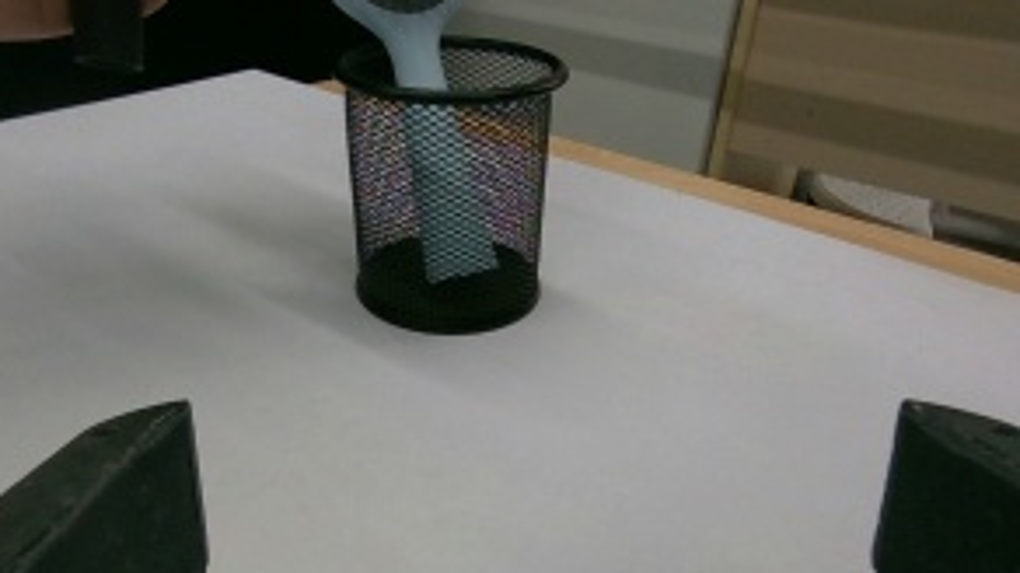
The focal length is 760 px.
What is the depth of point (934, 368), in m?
0.306
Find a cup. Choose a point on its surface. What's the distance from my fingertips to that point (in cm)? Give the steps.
Where the fingertips would meet: pixel (533, 428), depth ≈ 11.2 cm
Cup: pixel (445, 148), depth ≈ 27.0 cm
Forward = object depth - fingertip depth = 27.0 - 11.2 = 15.8 cm
Right of the fingertips ≈ -1.9 cm
Down from the fingertips ≈ -9.0 cm
Distance = √(forward² + right² + down²) = √(15.8² + (-1.9)² + (-9.0)²) = 18.3 cm
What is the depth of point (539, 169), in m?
0.298
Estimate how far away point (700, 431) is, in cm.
26.6
